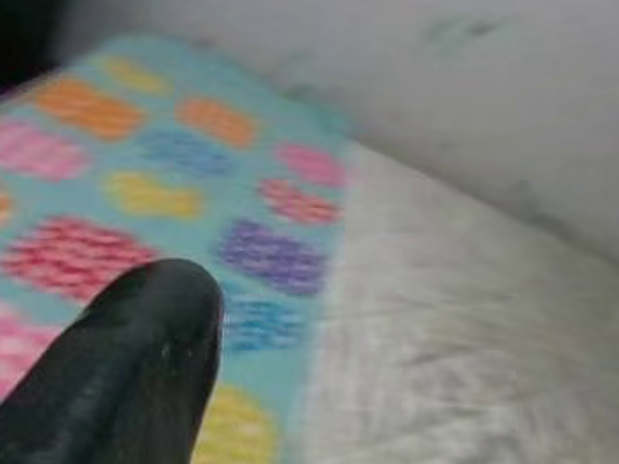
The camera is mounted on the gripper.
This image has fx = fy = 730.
Operator: Would you say the surface at (98,210) or the surface at (603,384) is farther from the camera? Answer in a sentence.
Robot: Comparing the surface at (603,384) and the surface at (98,210), the more distant object is the surface at (603,384).
Operator: what is distance between the surface at (418,331) and the surface at (287,264)
Round it. Answer in a sentence.
Robot: Going straight from the surface at (418,331) to the surface at (287,264) covers 7 inches.
Operator: distance camera the surface at (418,331)
Round it. Answer in a sentence.
Robot: The z-distance from the camera to the surface at (418,331) is 35 inches.
Operator: Which of these is closer to the viewer: the surface at (351,352) or the surface at (447,303)? Answer in a sentence.
Robot: Out of the surface at (351,352) and the surface at (447,303), closest to the camera is the surface at (351,352).
Operator: How far from the camera would you say the surface at (561,361) is? Round it. Answer in a sentence.
Robot: The camera is separated from the surface at (561,361) by 38 inches.
Operator: I want to know how far the surface at (287,264) is from the camera. Round it. Answer in a sentence.
Robot: Looking through the camera, the surface at (287,264) is about 36 inches away.
